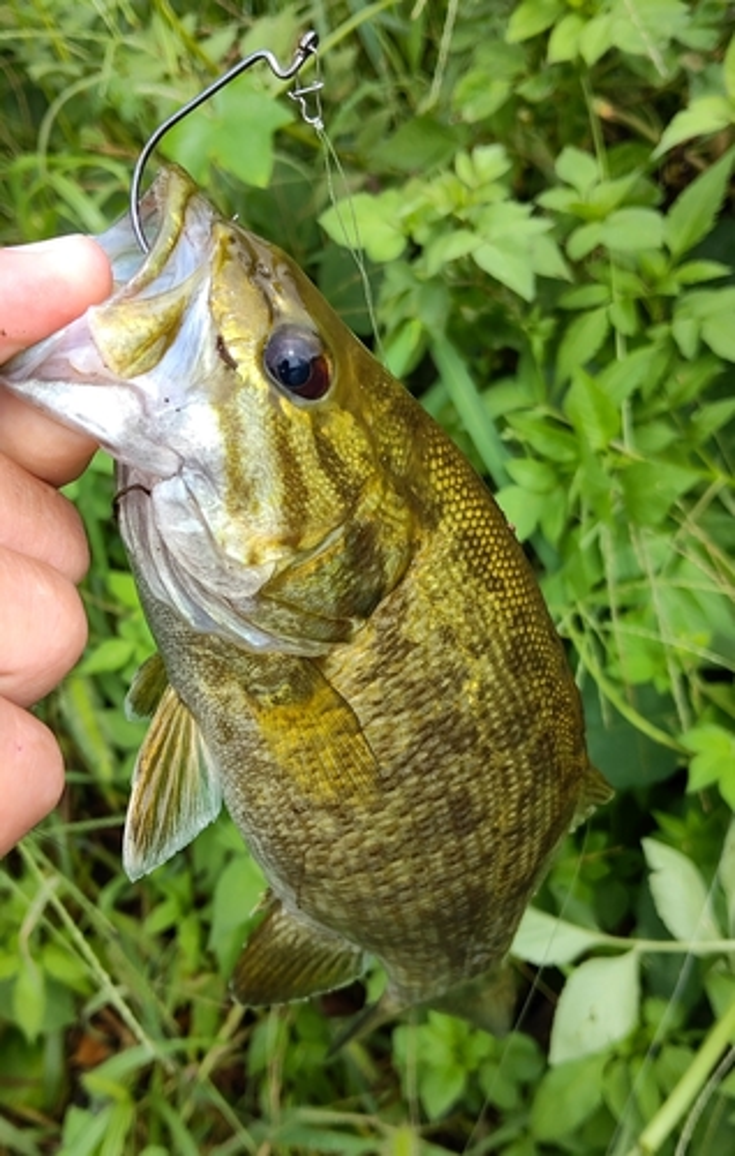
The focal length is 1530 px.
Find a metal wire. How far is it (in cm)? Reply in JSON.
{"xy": [209, 93], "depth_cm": 23.6}
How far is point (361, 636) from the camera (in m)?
0.263
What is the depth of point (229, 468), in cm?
24.4
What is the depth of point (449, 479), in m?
0.264
